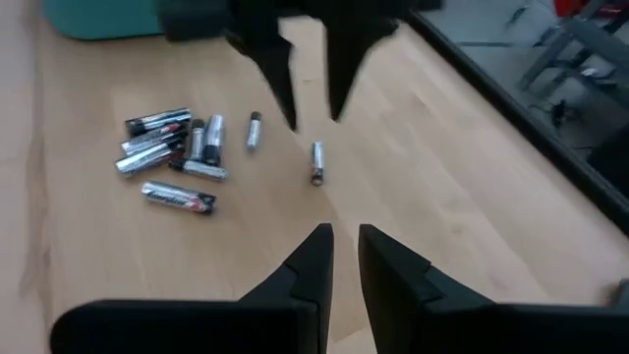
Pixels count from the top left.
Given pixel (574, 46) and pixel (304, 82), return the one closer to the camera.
For pixel (574, 46) versus pixel (304, 82), closer to the camera is pixel (304, 82).
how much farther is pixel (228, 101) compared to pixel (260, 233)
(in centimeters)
Pixel (228, 101) is farther from the camera than pixel (260, 233) by 7.4 cm.
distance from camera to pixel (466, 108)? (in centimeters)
The range from the camera to pixel (466, 108) is 41.5 cm.
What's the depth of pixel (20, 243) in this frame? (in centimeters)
The distance between the lens and pixel (20, 243) is 18.8 cm.
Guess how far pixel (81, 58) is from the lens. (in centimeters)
From the lens, pixel (81, 58) is about 29.2 cm away.
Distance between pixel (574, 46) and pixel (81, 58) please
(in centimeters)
A straight line from pixel (574, 46) to pixel (81, 58) would be 341.3 cm long.
